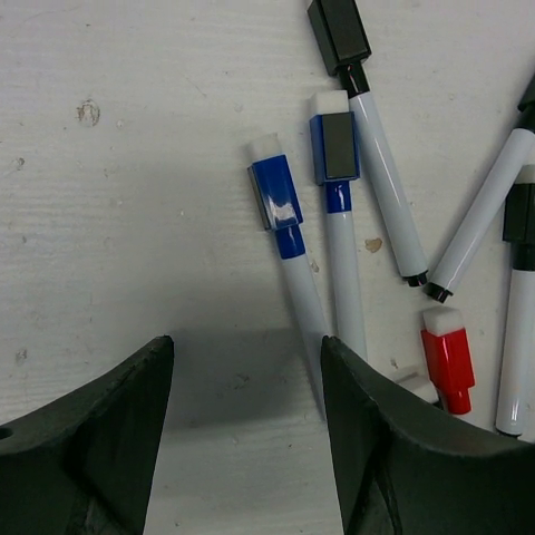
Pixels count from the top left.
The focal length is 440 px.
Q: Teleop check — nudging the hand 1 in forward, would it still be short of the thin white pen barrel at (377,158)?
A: yes
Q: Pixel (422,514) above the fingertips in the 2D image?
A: no
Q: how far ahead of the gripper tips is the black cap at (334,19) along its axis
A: 2.8 in
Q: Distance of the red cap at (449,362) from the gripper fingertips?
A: 2.9 in
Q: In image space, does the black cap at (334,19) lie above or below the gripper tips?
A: above
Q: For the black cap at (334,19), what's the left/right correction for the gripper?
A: right: 1.1 in
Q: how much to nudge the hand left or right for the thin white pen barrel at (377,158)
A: right: 1.7 in
